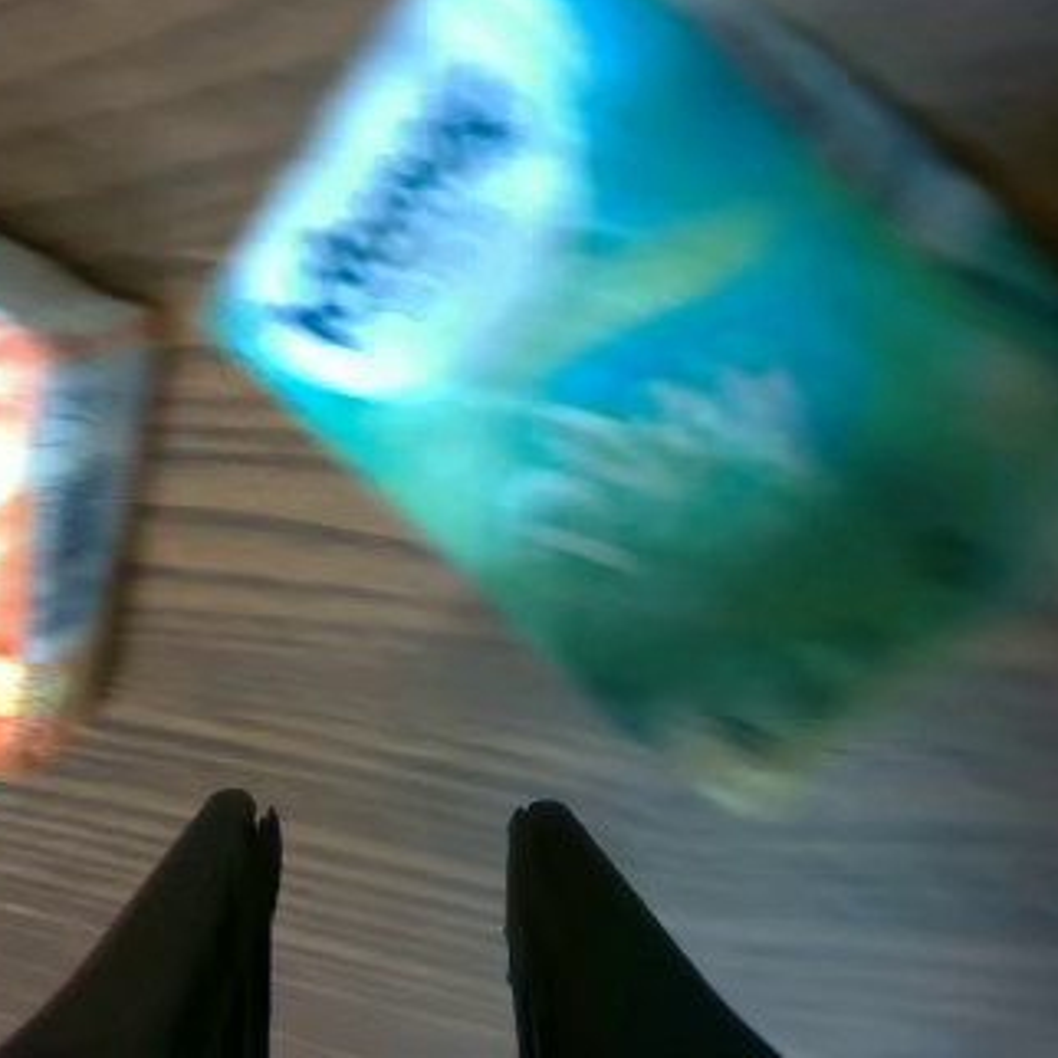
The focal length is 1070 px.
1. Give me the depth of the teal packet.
88 mm.
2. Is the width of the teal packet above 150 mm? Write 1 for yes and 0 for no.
0
